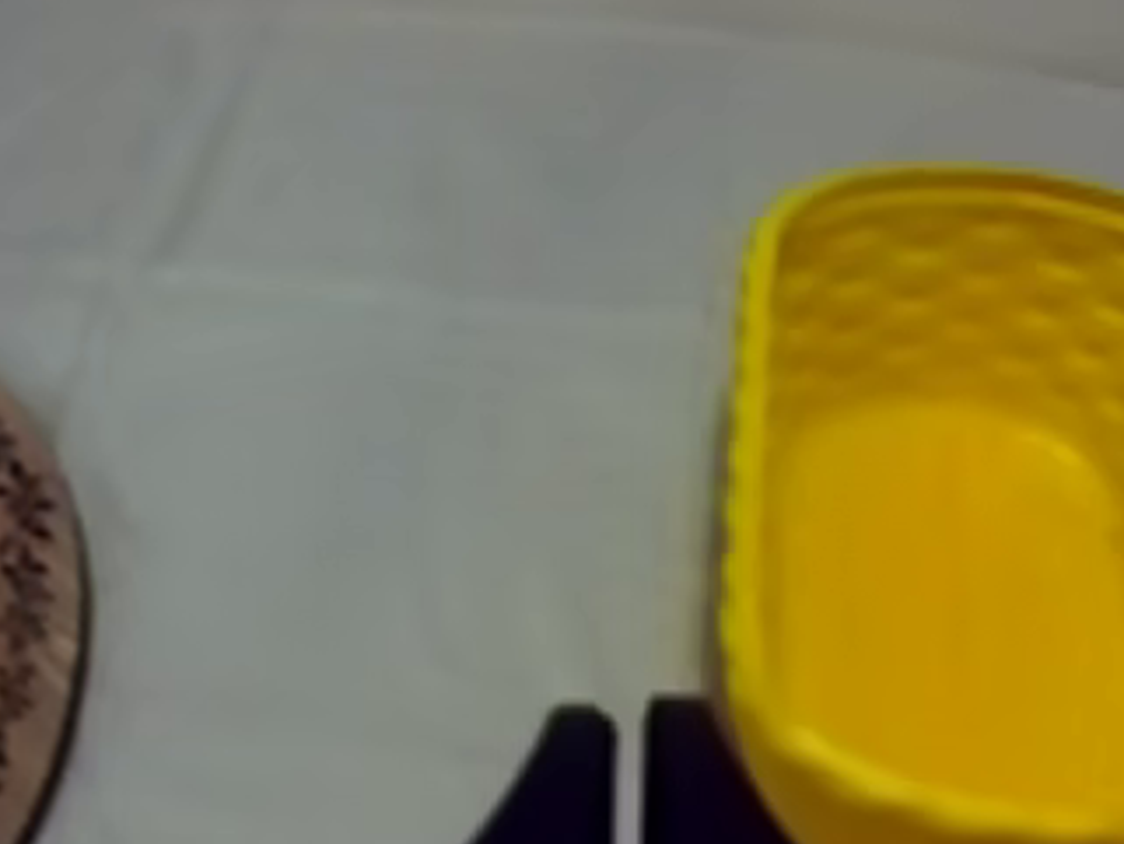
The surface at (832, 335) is 4.1 cm above the table.
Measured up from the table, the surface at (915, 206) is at 9.2 cm.
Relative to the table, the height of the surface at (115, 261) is 0.0 cm.
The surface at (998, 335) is 3.7 cm above the table.
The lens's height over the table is 38.2 cm.
